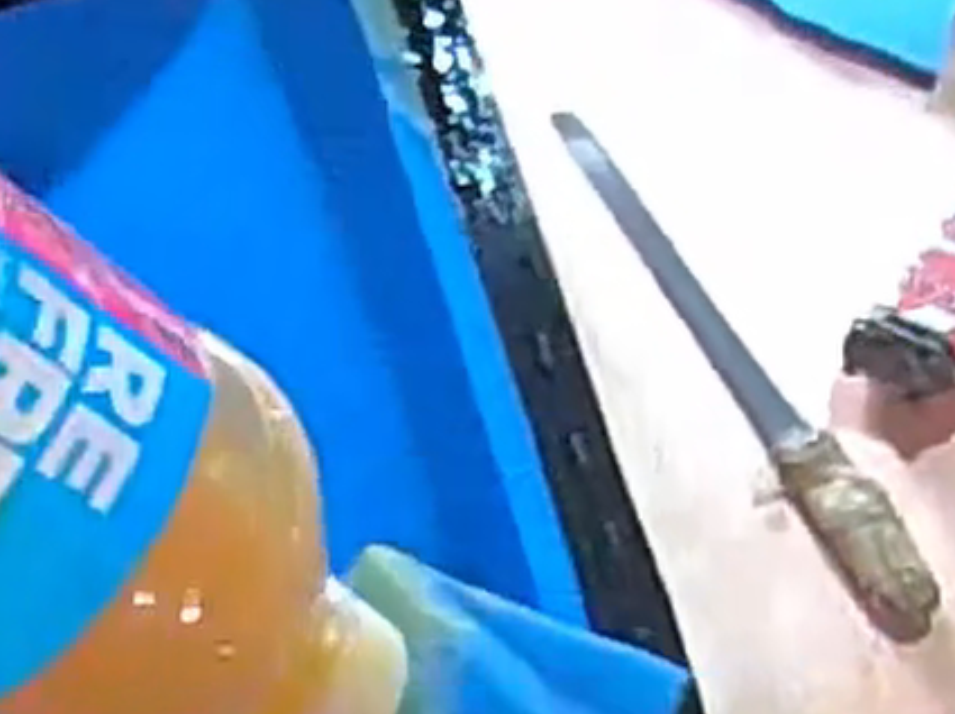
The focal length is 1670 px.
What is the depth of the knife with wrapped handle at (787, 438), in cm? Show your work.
Endpoints: (570, 111), (927, 635)
Real size ≈ 27.3 cm
Apparent size = √((927 - 570)² + (635 - 111)²) = 634 px
Depth = focal length · real size / apparent size = 1670 · 27.3 / 634 = 71.9 cm
